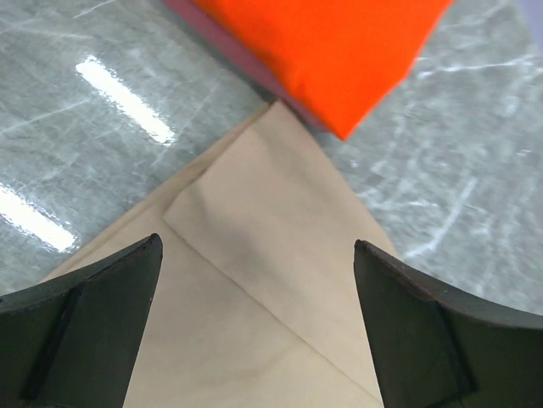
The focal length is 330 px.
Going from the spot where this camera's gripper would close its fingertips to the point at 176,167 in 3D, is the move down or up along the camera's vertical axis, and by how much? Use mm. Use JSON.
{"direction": "up", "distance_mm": 48}

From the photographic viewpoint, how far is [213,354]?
28.9cm

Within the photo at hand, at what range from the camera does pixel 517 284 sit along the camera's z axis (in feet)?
1.464

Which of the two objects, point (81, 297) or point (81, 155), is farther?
point (81, 155)

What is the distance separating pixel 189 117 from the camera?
25.1cm

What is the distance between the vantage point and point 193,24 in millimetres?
232

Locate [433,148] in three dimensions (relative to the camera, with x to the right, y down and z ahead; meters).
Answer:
(0.173, -0.061, 0.350)

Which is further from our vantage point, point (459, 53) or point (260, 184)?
point (459, 53)

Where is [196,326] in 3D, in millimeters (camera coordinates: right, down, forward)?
(-62, 102, 279)

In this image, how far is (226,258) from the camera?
28.0 cm

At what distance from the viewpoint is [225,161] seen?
0.265 meters

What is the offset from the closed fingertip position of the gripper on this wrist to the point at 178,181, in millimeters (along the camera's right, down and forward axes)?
(-65, -37, 106)

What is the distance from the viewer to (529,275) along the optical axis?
1.491 feet

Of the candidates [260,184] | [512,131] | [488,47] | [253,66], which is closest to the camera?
[253,66]

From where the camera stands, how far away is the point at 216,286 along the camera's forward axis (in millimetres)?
281

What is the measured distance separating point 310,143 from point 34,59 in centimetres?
20.6

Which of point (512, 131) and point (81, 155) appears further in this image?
point (512, 131)

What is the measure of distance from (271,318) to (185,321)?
0.256 feet

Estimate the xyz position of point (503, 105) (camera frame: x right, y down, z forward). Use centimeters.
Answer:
(27.1, -11.6, 38.2)

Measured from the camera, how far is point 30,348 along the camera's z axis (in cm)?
6.9

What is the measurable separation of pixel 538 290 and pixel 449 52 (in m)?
0.365

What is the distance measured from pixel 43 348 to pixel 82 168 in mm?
184

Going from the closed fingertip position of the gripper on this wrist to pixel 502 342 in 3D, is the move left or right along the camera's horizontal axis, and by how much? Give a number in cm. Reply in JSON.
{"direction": "right", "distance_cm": 4.4}

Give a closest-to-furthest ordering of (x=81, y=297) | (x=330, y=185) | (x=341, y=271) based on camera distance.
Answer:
(x=81, y=297) → (x=330, y=185) → (x=341, y=271)

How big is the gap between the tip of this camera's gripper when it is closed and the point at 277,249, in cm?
15.0

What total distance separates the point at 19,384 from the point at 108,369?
0.118 ft

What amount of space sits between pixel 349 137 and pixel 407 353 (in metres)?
0.244
